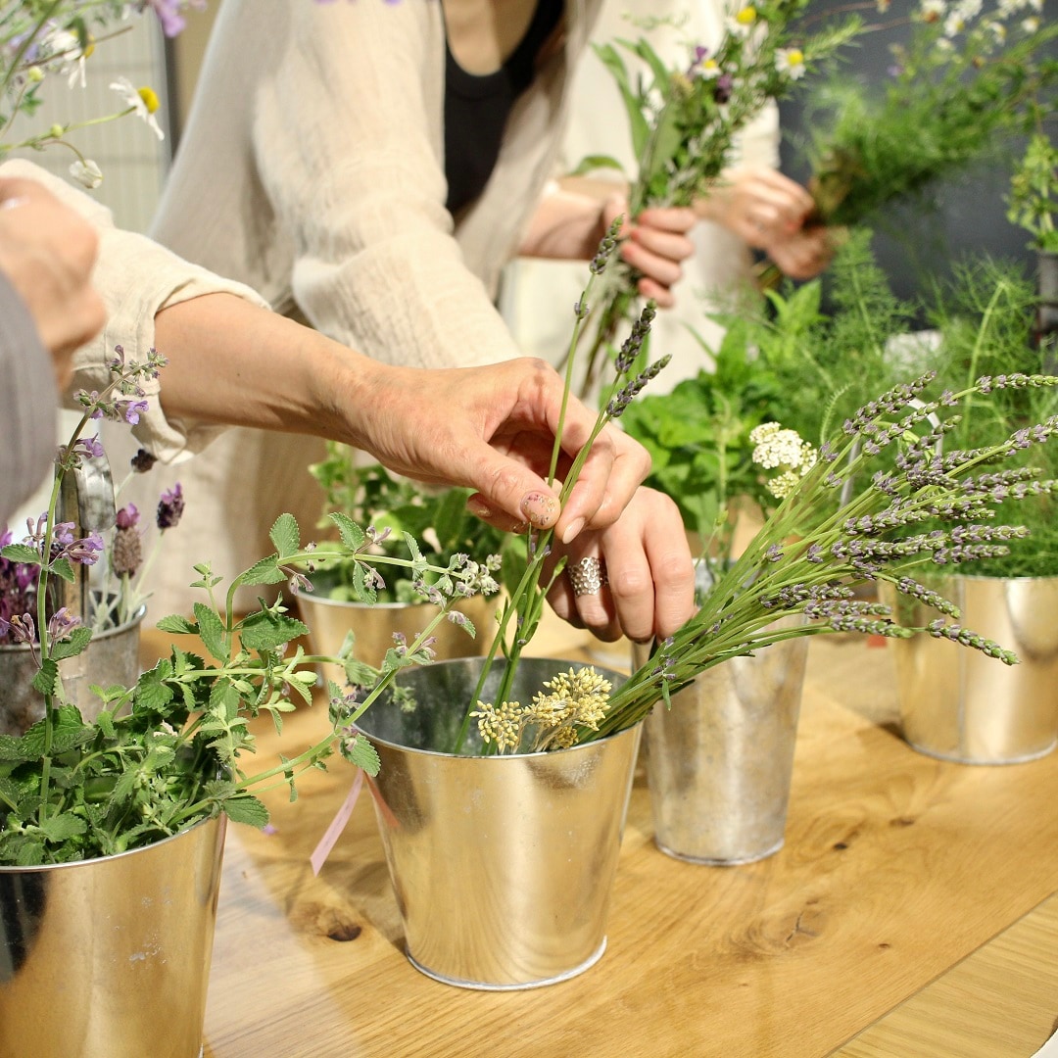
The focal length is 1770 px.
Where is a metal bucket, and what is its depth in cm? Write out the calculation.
Position in the image: (497, 836)
Opposite edges: (446, 661), (541, 982)
Apparent span = sqrt((541 - 446)**2 + (982 - 661)**2) = 335 px
Physical span ~ 15.5 cm
Depth = focal length * physical span / apparent span = 1770 * 15.5 / 335 = 81.9 cm
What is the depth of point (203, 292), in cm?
93.0
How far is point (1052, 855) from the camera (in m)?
0.949
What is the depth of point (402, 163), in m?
1.114
